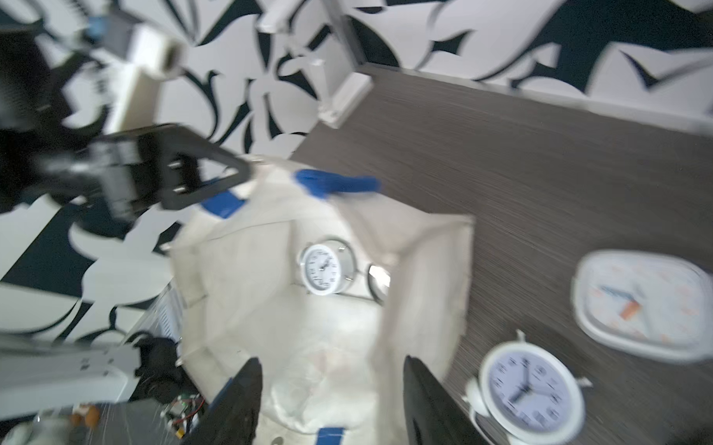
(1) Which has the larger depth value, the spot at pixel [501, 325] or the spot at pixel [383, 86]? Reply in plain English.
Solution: The spot at pixel [383, 86].
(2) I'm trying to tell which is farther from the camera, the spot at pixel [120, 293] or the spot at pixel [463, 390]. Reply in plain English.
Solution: Probably the spot at pixel [120, 293].
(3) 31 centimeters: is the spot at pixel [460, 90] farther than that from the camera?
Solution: yep
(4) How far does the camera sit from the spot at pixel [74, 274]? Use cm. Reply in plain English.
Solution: Maybe 55 centimeters.
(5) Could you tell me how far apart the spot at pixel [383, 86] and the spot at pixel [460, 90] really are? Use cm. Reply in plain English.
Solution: ~19 centimeters
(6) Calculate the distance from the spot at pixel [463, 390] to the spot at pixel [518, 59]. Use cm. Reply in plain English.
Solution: Looks like 50 centimeters.
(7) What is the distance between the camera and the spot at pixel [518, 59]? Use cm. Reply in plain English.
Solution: The spot at pixel [518, 59] sits about 47 centimeters away.
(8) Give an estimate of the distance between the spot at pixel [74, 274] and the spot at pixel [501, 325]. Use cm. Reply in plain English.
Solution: roughly 84 centimeters
